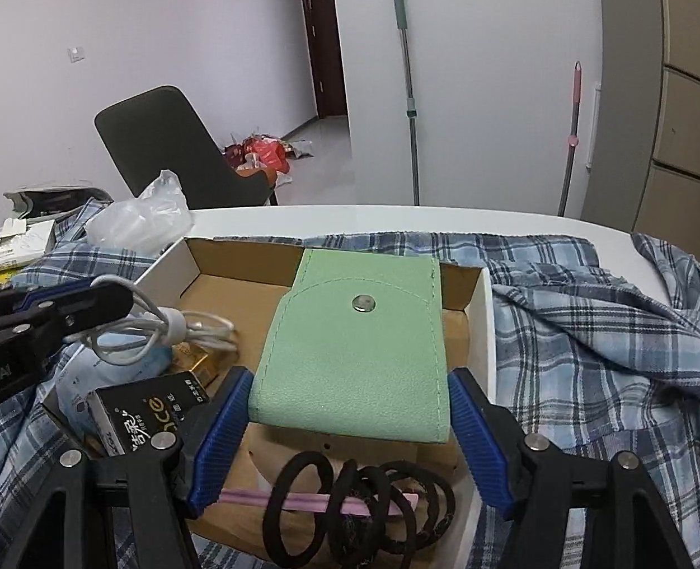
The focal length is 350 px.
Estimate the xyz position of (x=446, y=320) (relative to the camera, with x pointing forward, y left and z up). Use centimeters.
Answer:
(22.6, -6.6, -2.4)

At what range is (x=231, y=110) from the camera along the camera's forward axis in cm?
237.4

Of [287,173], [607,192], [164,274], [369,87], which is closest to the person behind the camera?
[164,274]

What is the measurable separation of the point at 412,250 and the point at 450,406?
0.664 ft

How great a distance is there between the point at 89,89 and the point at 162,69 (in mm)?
584

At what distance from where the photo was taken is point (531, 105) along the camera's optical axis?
972mm

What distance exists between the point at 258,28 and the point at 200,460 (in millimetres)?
3408

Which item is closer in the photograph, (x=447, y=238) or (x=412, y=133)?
(x=447, y=238)

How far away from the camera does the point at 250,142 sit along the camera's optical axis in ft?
7.299

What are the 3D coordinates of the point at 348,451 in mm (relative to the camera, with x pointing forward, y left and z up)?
(119, 0, -63)

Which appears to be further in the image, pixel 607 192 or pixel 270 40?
pixel 270 40

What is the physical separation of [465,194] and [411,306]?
126.1 centimetres

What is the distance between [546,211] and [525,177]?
0.171m

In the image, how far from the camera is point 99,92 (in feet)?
4.036

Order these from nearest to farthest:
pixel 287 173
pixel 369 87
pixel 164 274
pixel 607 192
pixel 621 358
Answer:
pixel 621 358 → pixel 164 274 → pixel 607 192 → pixel 369 87 → pixel 287 173

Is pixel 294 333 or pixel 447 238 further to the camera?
pixel 447 238

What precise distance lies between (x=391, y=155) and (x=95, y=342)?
4.218 feet

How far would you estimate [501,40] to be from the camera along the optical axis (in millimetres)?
865

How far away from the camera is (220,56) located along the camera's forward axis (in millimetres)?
2077

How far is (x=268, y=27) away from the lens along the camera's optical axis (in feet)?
8.306

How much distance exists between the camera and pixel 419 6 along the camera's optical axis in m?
0.872

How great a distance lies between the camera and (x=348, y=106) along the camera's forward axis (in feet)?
3.916

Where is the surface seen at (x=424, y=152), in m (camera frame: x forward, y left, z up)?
(1.219, -0.283, 0.499)
